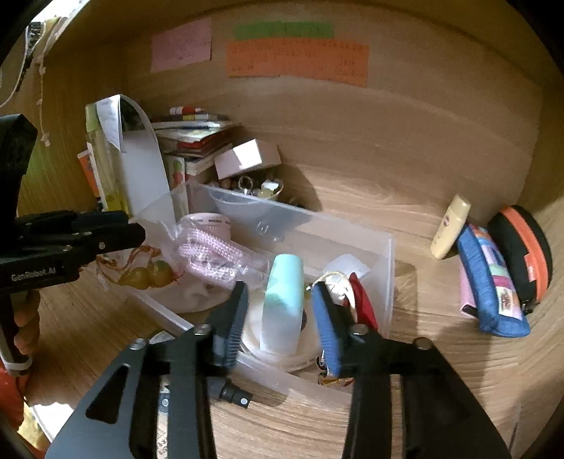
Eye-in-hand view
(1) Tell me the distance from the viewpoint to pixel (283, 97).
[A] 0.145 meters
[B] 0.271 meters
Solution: B
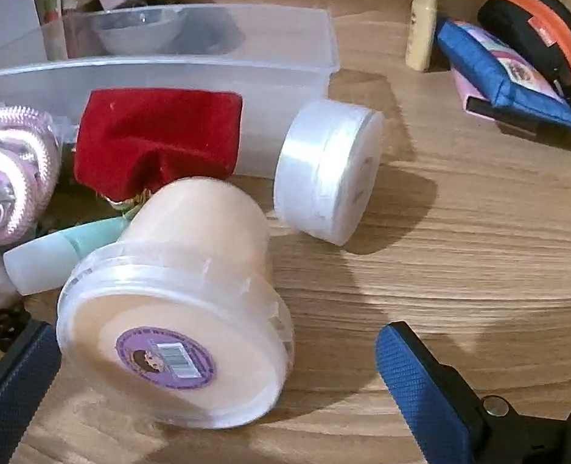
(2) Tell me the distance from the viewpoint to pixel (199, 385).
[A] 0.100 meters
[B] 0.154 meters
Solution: A
